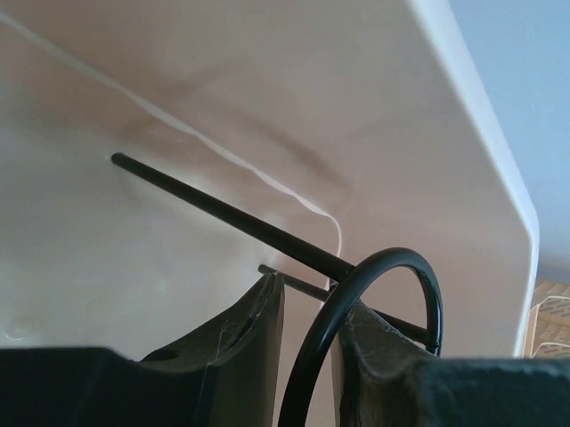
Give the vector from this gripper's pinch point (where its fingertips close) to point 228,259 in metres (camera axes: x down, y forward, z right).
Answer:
(-0.001, 0.068, -0.039)

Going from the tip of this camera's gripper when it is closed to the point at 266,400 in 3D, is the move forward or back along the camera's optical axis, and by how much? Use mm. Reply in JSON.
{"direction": "back", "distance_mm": 44}

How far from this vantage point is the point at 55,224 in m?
0.16

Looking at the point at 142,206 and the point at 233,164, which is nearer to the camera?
the point at 142,206

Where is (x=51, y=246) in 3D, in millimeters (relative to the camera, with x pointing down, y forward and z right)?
(13, 156, -89)

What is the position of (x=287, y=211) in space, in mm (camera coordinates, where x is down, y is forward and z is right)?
(-1, 241, 2)

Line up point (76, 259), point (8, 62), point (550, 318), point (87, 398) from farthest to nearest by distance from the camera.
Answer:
point (550, 318) > point (76, 259) > point (8, 62) > point (87, 398)

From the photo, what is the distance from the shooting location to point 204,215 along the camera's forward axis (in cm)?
20.3

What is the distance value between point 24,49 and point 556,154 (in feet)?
1.38

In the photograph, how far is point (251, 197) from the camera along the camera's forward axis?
0.727 feet

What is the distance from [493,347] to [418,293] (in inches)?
1.62

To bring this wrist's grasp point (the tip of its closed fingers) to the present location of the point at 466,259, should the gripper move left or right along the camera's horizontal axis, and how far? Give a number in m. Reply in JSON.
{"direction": "right", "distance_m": 0.081}

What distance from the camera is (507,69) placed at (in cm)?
28.7

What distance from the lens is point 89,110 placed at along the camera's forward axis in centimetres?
16.1

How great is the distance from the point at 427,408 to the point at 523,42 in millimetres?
311

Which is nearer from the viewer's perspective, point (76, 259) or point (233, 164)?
point (76, 259)

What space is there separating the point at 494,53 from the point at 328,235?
190 millimetres

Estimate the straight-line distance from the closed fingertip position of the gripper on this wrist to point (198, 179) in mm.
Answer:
84

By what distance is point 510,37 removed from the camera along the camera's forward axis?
0.26 metres

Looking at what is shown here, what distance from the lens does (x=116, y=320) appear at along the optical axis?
0.582ft

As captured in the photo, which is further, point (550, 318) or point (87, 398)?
point (550, 318)

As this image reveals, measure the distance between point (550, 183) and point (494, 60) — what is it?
0.678 ft

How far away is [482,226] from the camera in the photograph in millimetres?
176

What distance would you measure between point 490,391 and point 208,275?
0.619 ft

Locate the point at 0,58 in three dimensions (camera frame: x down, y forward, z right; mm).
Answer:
(-52, 140, -95)

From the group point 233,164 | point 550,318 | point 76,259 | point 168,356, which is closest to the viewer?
point 168,356

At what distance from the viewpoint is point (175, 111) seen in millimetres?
180
